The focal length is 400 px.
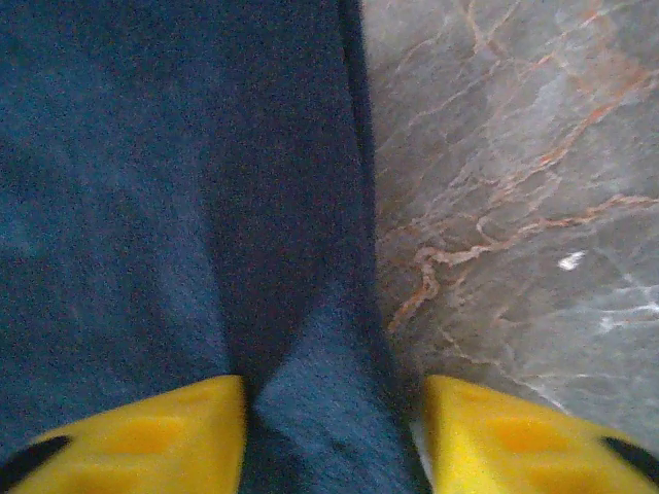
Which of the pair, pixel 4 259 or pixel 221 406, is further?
pixel 4 259

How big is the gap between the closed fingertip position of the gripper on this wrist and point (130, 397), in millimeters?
52

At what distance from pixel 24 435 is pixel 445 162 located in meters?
0.13

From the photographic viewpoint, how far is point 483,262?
84 mm

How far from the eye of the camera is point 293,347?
0.09m

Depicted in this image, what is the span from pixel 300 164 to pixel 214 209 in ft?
0.07

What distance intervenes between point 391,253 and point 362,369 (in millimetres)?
25

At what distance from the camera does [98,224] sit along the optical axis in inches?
3.63

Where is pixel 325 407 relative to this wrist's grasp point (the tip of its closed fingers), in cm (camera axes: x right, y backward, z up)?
(-0.2, 0.7, 0.0)

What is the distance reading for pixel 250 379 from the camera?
3.58 inches

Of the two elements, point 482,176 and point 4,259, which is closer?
point 482,176

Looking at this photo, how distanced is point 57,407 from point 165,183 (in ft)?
0.22

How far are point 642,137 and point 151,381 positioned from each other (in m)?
0.12

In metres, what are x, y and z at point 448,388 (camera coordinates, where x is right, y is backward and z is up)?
(0.023, -0.081, -0.029)

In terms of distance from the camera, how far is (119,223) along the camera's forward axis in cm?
9.1

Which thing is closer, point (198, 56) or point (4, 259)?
point (198, 56)

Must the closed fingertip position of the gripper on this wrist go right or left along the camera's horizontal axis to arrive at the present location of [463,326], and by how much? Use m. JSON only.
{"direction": "right", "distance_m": 0.029}

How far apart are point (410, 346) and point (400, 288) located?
15 mm

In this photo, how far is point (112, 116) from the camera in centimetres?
8.4

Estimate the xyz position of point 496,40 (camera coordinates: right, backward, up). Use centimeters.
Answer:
(2.9, -7.1, 3.6)

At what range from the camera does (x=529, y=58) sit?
71 mm

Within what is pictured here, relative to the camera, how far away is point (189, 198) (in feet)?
0.28

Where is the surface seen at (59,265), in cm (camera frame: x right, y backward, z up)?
(-6.7, -9.7, -0.5)

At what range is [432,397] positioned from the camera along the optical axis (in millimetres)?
87
